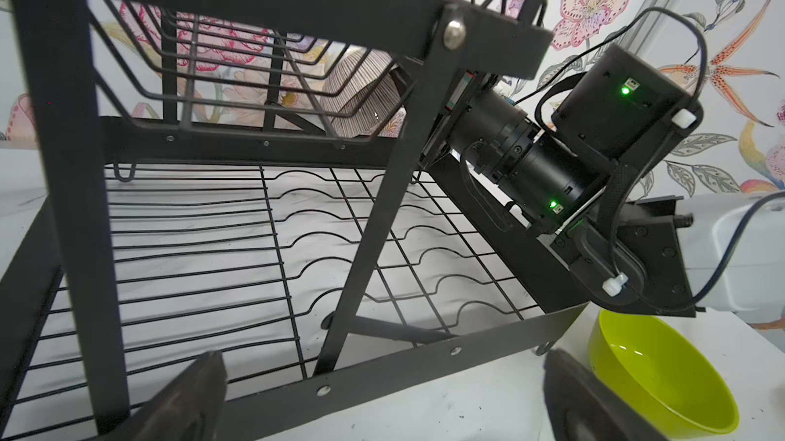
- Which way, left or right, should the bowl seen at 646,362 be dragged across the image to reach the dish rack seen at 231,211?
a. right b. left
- b.
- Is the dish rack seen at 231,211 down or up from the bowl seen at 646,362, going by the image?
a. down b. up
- b.
